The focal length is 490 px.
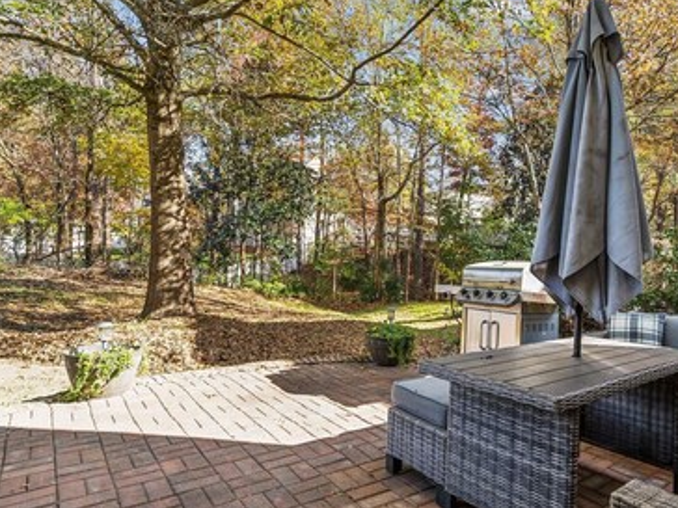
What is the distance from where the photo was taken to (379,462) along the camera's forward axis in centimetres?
298

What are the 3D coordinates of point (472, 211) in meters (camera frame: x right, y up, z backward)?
(3.50, 1.11, -12.24)

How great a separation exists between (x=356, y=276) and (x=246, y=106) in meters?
5.55

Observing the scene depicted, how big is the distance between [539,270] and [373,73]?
516cm

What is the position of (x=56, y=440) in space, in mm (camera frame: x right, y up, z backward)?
(-1787, -1228, -3631)

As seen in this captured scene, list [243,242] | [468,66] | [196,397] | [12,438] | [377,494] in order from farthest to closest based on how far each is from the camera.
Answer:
[243,242], [468,66], [196,397], [12,438], [377,494]

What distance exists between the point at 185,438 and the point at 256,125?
7459 millimetres

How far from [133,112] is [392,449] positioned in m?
8.45

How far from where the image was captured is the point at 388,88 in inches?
234

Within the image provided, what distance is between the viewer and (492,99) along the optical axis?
790 cm

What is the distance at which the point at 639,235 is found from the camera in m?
2.05

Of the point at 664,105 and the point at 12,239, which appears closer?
the point at 664,105

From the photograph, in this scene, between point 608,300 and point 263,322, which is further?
point 263,322

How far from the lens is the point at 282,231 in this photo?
11.7m

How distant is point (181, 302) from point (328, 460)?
450cm

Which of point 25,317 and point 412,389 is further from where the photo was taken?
point 25,317

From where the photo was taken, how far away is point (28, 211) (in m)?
12.8

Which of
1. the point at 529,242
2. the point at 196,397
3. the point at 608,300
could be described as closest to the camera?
the point at 608,300

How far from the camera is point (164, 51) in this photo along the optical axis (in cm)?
631

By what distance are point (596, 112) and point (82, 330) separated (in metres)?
6.73

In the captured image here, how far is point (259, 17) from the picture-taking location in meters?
6.63

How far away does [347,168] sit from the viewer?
12.7 m

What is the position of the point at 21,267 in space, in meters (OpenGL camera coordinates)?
(-6.49, -0.29, -11.94)
